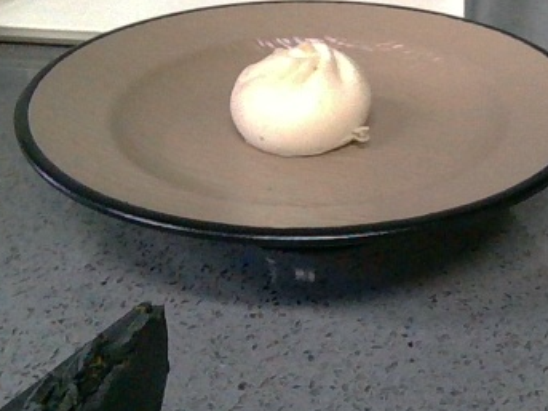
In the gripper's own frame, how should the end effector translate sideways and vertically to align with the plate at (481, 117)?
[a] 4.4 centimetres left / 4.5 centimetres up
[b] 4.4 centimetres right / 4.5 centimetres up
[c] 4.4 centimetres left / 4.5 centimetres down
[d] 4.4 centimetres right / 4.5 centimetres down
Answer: d
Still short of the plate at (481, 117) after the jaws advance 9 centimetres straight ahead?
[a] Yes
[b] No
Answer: a
